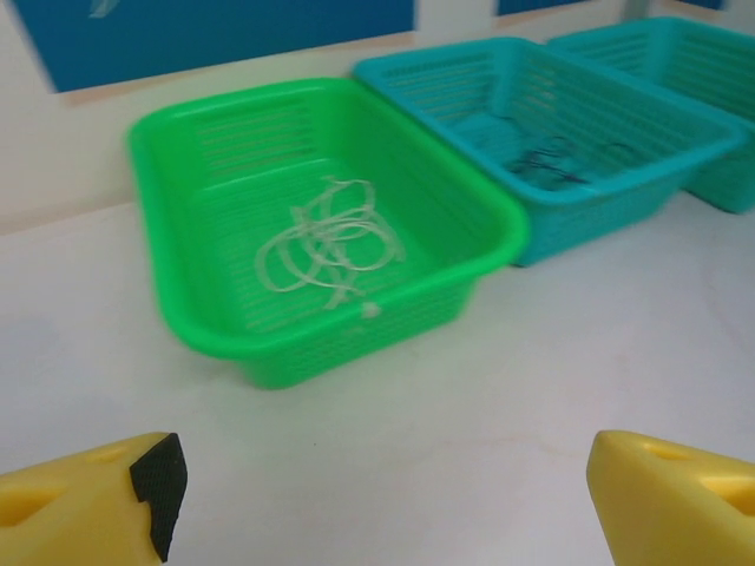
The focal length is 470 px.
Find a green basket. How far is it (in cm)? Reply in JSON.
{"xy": [224, 164], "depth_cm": 53.9}
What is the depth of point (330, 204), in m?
0.512
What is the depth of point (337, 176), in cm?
55.6
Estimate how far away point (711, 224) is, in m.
0.489
